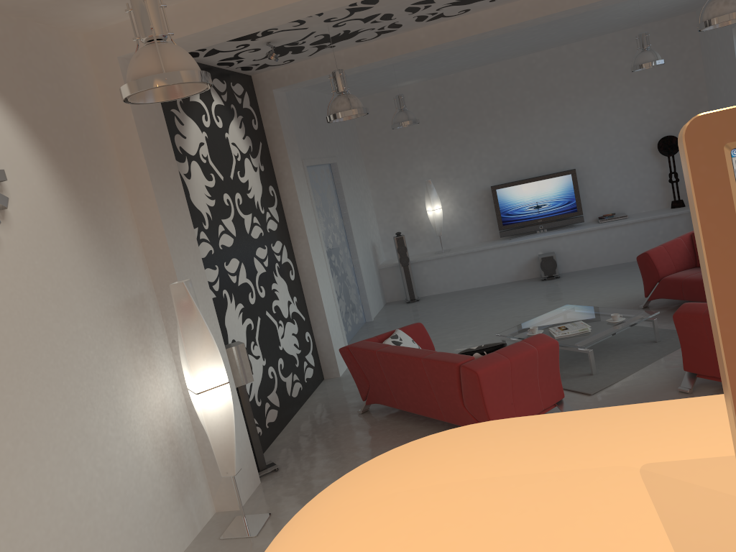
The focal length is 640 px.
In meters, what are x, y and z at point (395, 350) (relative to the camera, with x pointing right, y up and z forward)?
(0.23, -0.62, 5.29)

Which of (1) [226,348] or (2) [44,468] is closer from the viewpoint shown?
(2) [44,468]

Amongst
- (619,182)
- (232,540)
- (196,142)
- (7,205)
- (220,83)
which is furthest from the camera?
(619,182)

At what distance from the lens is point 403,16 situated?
5767 mm

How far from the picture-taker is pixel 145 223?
4.42 metres

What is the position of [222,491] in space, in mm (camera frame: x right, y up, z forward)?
(-1078, -1594, 4721)

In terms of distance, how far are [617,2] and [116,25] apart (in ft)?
15.5

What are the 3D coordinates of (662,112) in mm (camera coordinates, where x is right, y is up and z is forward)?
(4597, 2554, 9954)

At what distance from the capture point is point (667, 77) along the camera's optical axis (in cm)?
984

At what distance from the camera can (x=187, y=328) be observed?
13.6 ft

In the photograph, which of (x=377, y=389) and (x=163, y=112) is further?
(x=377, y=389)

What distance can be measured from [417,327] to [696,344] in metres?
2.43

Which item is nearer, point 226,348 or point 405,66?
point 226,348

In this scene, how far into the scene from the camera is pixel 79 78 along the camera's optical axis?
4120 mm

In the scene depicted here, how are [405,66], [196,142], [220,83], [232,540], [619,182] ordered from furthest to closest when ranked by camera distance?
[619,182] > [405,66] > [220,83] > [196,142] > [232,540]

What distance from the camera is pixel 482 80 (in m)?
10.5

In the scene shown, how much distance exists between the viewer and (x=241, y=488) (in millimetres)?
4789

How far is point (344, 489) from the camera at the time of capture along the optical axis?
1102mm

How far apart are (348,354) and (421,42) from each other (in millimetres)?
3223

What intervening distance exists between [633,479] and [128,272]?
3958 millimetres

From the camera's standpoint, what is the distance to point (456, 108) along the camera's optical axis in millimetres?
10640

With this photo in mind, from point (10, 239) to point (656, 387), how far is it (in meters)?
4.77

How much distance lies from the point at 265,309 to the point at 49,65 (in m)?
3.00
